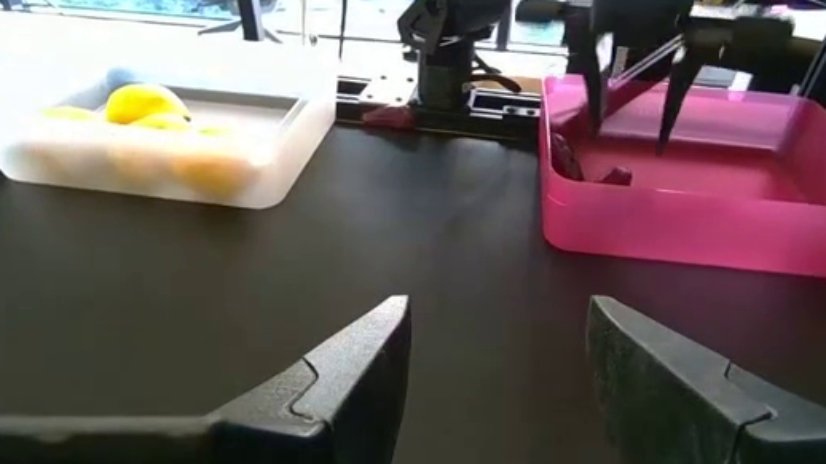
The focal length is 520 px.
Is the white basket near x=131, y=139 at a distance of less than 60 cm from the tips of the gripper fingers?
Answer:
yep
